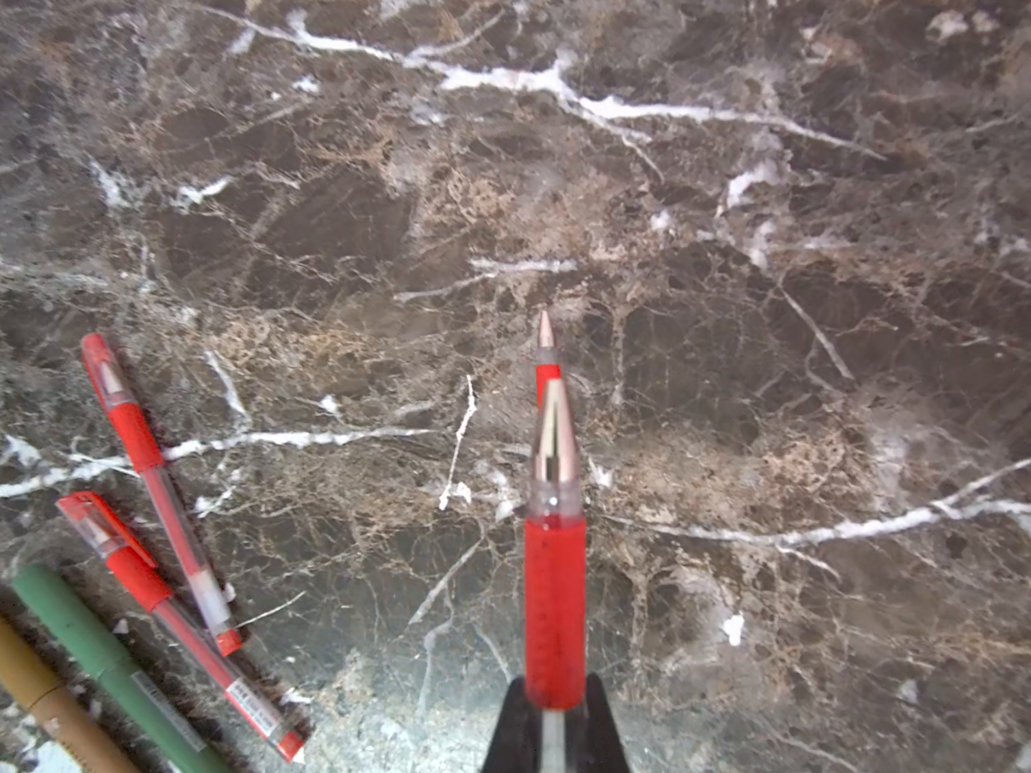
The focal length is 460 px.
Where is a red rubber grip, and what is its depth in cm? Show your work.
Location: (126, 415)
Endpoints: (121, 404), (151, 468)
Size in the image = sqrt((151 - 121)^2 + (468 - 404)^2) = 71 px
True size: about 3.0 cm
Distance from the camera = focal length * true size / size in the image = 460 * 3.0 / 71 = 19.4 cm
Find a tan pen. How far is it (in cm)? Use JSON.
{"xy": [85, 735], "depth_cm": 19.6}
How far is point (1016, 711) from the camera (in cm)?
17.5
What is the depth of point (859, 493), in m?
0.186
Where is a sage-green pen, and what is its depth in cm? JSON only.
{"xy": [44, 590], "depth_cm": 20.0}
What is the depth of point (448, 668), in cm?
19.4
